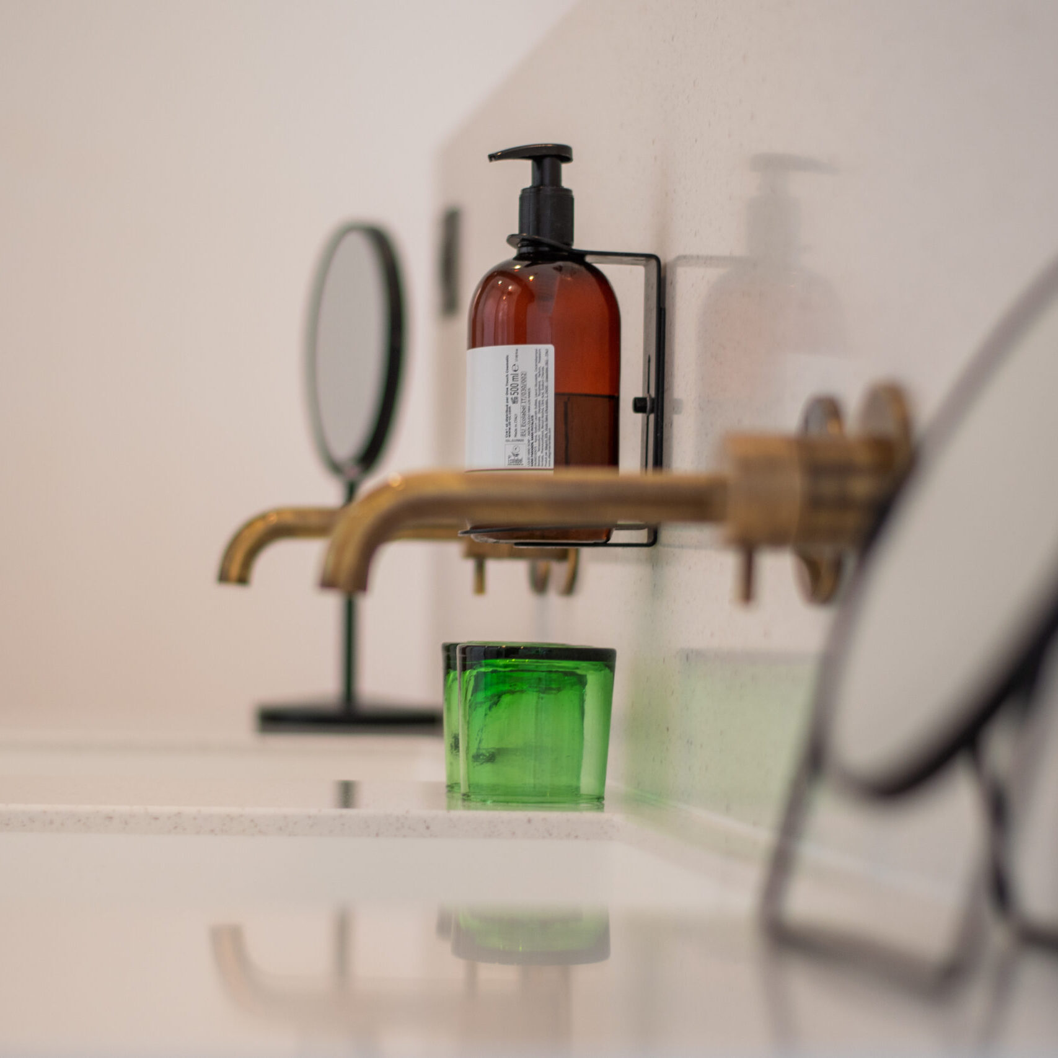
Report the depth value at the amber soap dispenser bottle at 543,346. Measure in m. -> 1.08 m, roughly.
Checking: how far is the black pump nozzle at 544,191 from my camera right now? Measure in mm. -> 1107 mm from the camera.
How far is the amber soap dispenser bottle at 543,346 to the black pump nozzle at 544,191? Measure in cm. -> The distance is about 9 cm.
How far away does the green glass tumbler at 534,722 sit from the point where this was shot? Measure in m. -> About 1.11 m from the camera.
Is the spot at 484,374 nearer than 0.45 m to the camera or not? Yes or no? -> no
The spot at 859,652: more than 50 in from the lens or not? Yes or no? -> no
